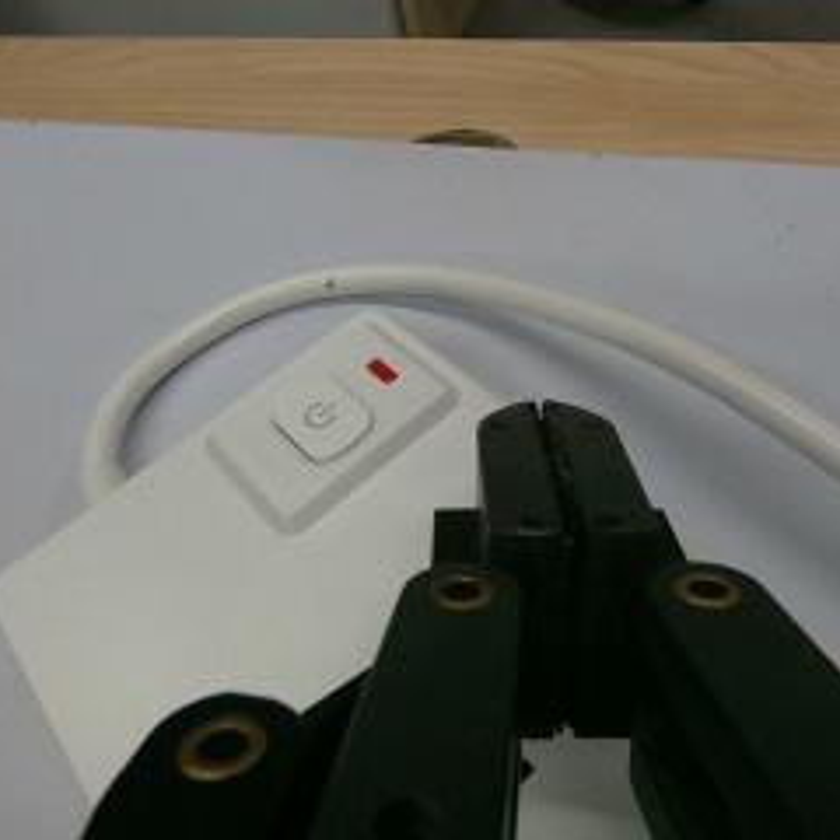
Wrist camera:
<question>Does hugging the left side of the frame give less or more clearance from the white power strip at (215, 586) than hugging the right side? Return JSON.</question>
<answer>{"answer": "less"}</answer>
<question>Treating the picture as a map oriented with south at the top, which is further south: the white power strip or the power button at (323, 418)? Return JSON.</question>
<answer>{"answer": "the power button"}</answer>
